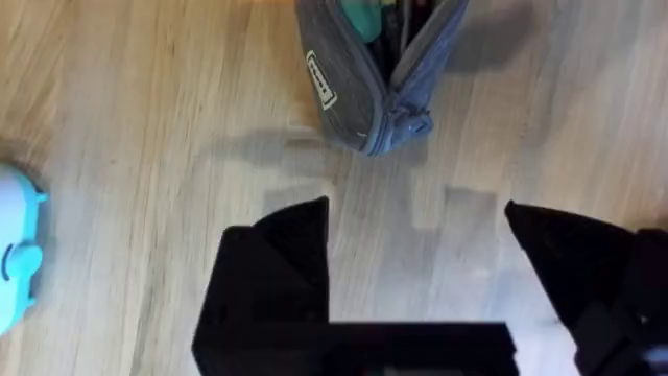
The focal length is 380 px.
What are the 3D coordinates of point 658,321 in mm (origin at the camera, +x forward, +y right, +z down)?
(139, 119, 47)

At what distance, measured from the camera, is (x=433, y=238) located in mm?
310

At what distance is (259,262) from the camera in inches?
5.97

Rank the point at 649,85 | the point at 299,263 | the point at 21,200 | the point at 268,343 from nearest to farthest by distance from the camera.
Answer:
the point at 268,343
the point at 299,263
the point at 21,200
the point at 649,85

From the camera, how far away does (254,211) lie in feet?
1.015

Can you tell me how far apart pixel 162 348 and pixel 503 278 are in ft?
0.943

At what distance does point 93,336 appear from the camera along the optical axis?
0.315 meters

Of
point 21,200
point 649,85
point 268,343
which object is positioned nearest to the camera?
point 268,343

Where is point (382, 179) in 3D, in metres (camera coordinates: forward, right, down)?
(0.308, 0.042, -0.010)

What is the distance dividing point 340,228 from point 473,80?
15.9 centimetres

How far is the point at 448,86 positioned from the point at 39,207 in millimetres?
346

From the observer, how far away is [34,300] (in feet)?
1.023

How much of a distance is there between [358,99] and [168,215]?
0.183m

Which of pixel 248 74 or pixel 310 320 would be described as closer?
pixel 310 320

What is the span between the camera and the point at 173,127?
0.306 metres

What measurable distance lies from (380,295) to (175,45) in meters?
0.260

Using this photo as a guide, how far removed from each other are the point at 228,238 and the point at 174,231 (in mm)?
170

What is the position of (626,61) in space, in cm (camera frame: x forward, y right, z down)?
(30.3, 23.6, -10.4)

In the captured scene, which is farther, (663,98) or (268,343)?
(663,98)

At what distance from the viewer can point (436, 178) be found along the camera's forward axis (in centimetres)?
30.8

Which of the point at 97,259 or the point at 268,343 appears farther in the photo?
the point at 97,259

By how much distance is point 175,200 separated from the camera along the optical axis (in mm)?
309

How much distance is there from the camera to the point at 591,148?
30.7 centimetres
